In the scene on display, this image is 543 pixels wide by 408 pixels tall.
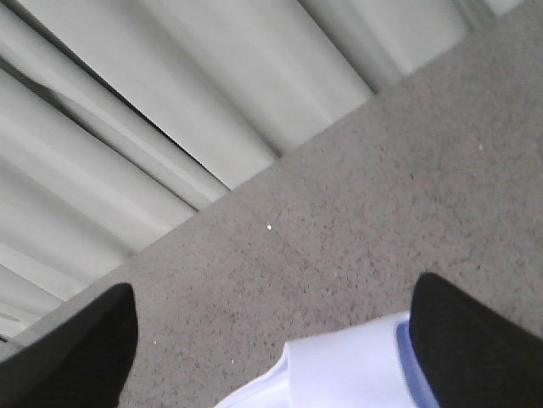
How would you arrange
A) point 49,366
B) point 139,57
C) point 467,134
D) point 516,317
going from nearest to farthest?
point 49,366 < point 516,317 < point 467,134 < point 139,57

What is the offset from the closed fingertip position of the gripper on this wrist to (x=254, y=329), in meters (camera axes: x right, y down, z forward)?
(-0.021, 0.105, 0.307)

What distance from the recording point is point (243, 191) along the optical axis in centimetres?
62.7

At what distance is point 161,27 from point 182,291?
0.35 metres

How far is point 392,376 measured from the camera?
0.830 ft

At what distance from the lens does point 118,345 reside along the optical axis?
102 millimetres

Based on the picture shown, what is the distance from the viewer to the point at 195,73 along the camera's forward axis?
0.56 metres

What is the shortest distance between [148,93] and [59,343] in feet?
1.68

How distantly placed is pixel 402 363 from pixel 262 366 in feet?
0.54

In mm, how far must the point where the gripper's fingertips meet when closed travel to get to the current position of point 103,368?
46

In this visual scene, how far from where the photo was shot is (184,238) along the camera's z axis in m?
0.66

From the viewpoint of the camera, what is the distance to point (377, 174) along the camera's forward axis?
0.45 metres

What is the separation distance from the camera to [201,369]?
439mm

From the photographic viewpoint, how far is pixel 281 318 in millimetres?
409

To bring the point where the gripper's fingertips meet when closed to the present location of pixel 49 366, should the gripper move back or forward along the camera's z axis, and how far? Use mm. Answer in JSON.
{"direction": "back", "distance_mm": 42}

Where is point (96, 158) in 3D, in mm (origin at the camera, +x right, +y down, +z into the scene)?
(-266, -55, 622)

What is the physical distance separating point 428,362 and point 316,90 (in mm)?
484

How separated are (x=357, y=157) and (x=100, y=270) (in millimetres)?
540

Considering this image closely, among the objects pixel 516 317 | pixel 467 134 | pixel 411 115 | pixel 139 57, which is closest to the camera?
pixel 516 317

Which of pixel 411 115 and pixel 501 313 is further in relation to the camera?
pixel 411 115

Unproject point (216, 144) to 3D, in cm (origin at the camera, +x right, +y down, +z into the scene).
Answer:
(-8.5, -7.4, 60.5)

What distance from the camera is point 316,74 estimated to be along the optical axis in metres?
0.54

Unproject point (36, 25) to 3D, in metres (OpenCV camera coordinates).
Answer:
(-0.294, -0.209, 0.518)

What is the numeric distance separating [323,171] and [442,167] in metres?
0.16

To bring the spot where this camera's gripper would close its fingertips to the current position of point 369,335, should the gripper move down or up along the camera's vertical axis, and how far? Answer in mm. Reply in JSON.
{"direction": "down", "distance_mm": 63}

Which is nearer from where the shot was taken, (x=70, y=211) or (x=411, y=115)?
(x=411, y=115)
